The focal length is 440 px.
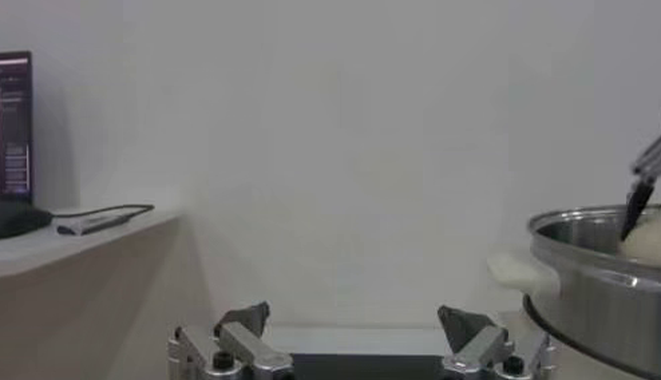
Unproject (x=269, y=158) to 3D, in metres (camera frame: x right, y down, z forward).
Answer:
(-0.096, -0.049, 0.705)

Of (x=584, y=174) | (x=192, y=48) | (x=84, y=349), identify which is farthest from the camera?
(x=84, y=349)

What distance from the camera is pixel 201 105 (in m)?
0.716

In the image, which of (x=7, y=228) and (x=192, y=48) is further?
(x=192, y=48)

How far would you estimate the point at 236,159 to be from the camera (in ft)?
2.345

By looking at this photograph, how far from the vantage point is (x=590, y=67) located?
2.001 feet

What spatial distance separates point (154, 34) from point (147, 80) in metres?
0.075

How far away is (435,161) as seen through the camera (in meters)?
0.661

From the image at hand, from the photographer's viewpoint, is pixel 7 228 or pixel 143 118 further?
pixel 143 118

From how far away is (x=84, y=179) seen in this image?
0.763m

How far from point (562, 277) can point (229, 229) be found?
52.9cm

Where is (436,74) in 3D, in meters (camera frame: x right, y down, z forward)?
(0.157, -0.169, 0.649)

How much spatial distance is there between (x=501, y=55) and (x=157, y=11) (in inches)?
21.11

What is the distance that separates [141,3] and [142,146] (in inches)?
8.98

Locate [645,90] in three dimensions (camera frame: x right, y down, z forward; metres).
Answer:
(0.436, -0.137, 0.599)

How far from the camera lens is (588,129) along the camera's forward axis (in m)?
0.618

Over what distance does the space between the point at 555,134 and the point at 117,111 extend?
0.691 metres

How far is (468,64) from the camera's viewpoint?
64.0 cm

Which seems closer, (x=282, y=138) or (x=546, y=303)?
(x=546, y=303)

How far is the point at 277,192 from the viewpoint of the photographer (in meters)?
0.708

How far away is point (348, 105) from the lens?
67.6cm

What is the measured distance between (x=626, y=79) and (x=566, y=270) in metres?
0.427

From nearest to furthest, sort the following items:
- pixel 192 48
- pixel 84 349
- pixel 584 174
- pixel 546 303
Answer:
pixel 546 303, pixel 584 174, pixel 192 48, pixel 84 349
